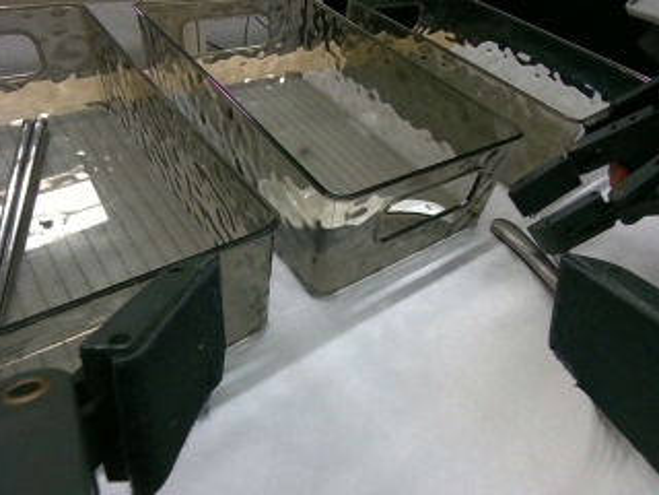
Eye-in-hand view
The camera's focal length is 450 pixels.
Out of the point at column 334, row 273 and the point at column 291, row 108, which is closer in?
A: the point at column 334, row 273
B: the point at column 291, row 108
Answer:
A
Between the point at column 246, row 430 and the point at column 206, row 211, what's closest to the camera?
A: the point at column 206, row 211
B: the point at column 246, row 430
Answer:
B
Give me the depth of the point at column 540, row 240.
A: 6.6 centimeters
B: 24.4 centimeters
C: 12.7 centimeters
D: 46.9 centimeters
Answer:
B
